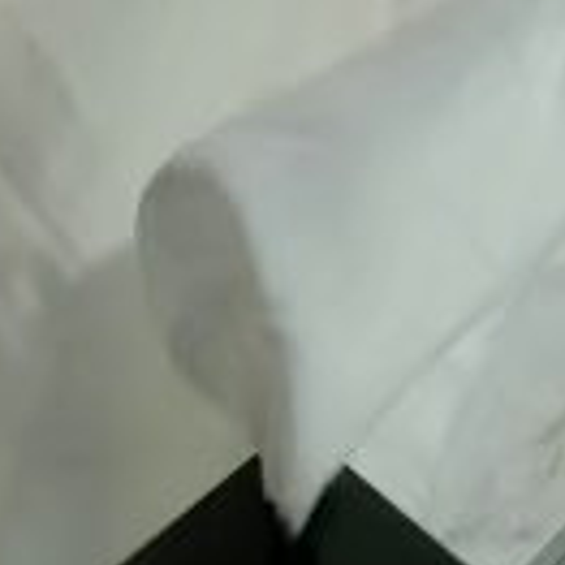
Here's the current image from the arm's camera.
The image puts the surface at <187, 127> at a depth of 31.7cm.
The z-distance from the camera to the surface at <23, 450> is 29.8cm.
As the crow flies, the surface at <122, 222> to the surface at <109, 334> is 3.4cm.
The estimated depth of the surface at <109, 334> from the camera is 30.9cm.
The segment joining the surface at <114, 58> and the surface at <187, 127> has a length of 3.1cm.
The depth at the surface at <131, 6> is 30.2cm.
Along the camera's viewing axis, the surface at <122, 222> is 30.8cm out.
